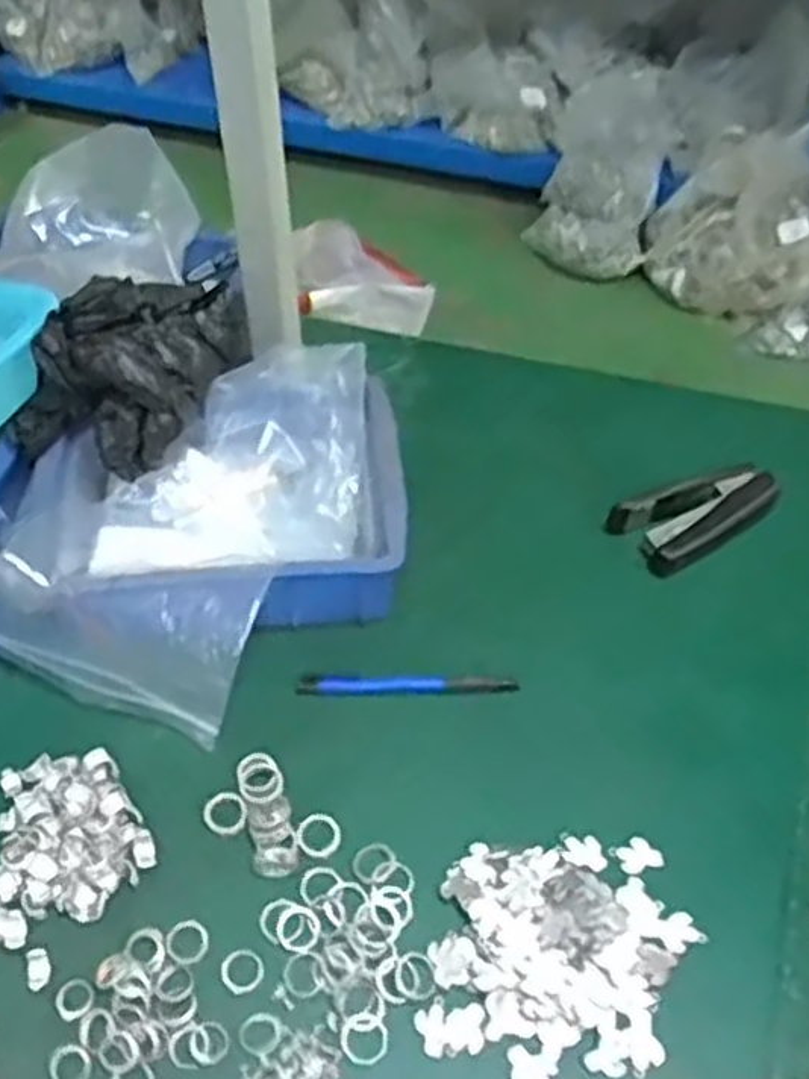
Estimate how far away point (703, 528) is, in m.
0.724
